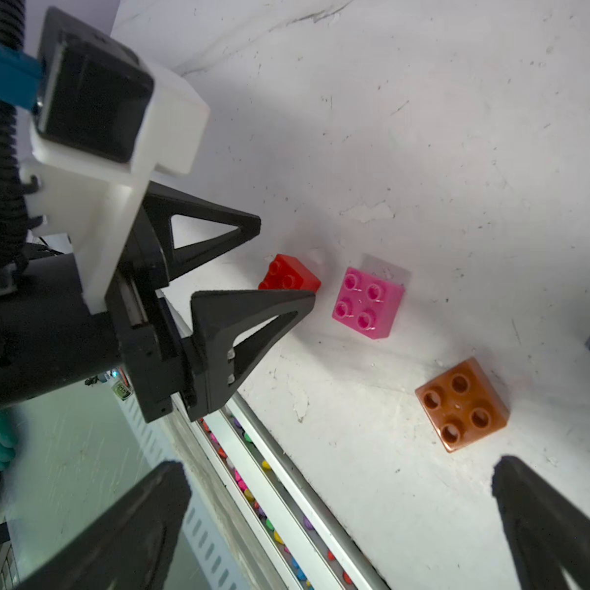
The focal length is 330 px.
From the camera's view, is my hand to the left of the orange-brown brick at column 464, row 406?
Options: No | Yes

Yes

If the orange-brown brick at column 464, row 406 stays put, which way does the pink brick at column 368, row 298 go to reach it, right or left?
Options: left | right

right

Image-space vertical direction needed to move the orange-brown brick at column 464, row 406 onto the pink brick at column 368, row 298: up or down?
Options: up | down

up

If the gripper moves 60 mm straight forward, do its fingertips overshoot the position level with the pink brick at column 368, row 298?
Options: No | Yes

No

